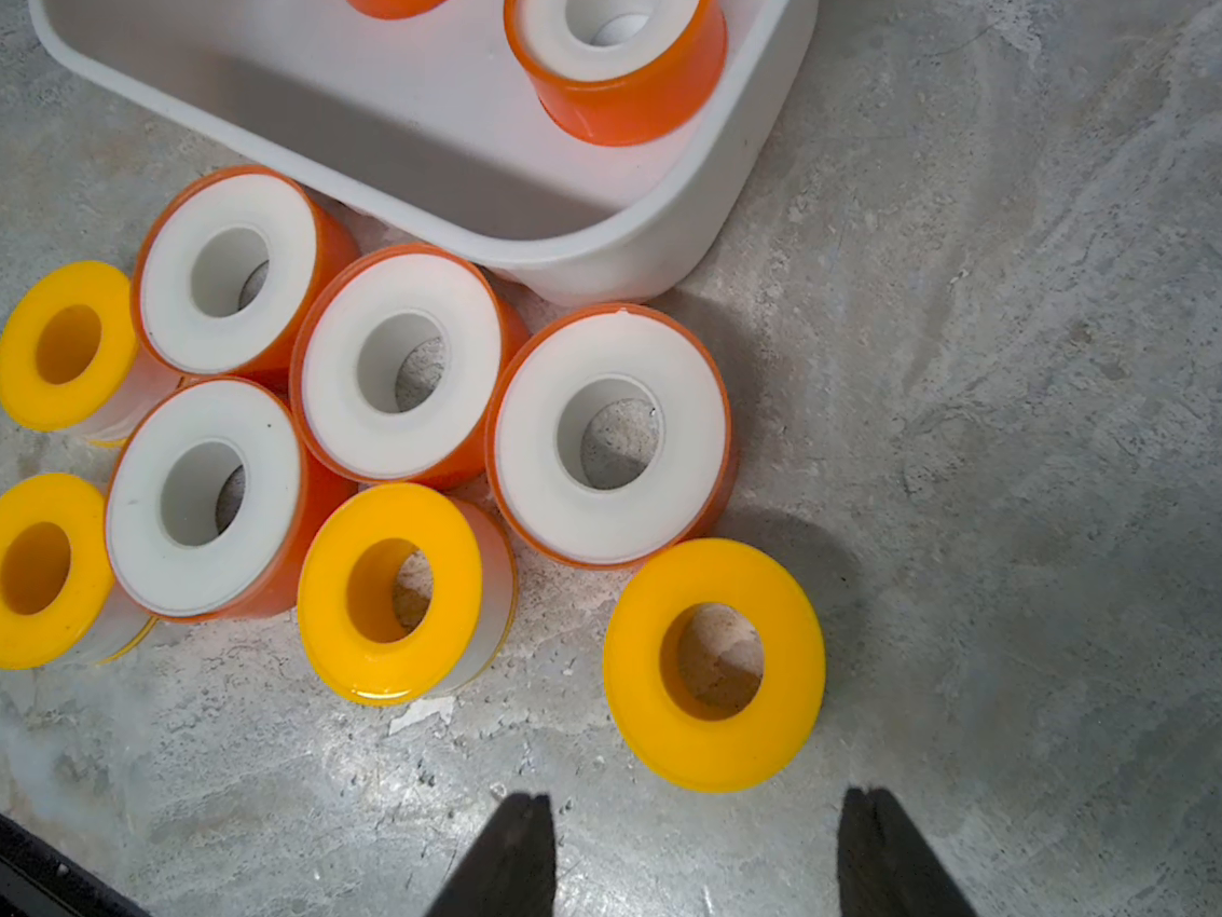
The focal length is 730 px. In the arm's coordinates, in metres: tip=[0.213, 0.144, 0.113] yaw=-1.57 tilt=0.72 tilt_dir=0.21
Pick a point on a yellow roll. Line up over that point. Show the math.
Yellow roll: pixel (382, 664)
Spot straight below the gripper: (745, 727)
Offset right in the image ≈ -0.101 m
Offset up in the image ≈ 0.011 m
Image right, in the arm's axes = (cos(yaw), sin(yaw)) = (cos(-1.57), sin(-1.57)) = (0.001, -1.000)
Image up, in the arm's axes = (-sin(yaw), cos(yaw)) = (1.000, 0.001)
Move = offset right × image right + offset up × image up = -0.101 × (0.001, -1.000) + 0.011 × (1.000, 0.001) = (0.011, 0.101) m
New position = tip + move = (0.213, 0.144) + (0.011, 0.101) = (0.224, 0.245) m
Distance to move = √(0.011² + 0.101²) = 0.102 m
Lined up already (within 0.02 m)? 0.102 ≥ 0.02, so no
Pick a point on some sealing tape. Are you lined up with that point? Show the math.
Sealing tape: pixel (80, 385)
Spot straight below the gripper: (745, 727)
Offset right in the image ≈ -0.223 m
Offset up in the image ≈ 0.091 m
Image right, in the arm's axes = (cos(yaw), sin(yaw)) = (cos(-1.57), sin(-1.57)) = (0.001, -1.000)
Image up, in the arm's axes = (-sin(yaw), cos(yaw)) = (1.000, 0.001)
Move = offset right × image right + offset up × image up = -0.223 × (0.001, -1.000) + 0.091 × (1.000, 0.001) = (0.091, 0.223) m
New position = tip + move = (0.213, 0.144) + (0.091, 0.223) = (0.304, 0.367) m
Distance to move = √(0.091² + 0.223²) = 0.241 m
Lined up (within 0.02 m)? 0.241 ≥ 0.02, so no
